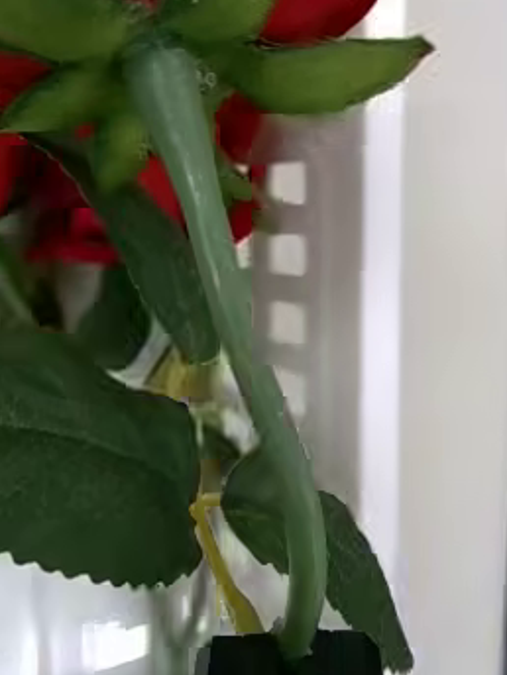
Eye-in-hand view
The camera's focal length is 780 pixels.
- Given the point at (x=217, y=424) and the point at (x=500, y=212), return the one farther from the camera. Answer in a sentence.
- The farther one is the point at (x=500, y=212).
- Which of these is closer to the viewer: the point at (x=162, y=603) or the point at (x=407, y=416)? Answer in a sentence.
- It looks like the point at (x=162, y=603) is nearer.
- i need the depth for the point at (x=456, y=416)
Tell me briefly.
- Roughly 41.4 centimetres from the viewpoint.
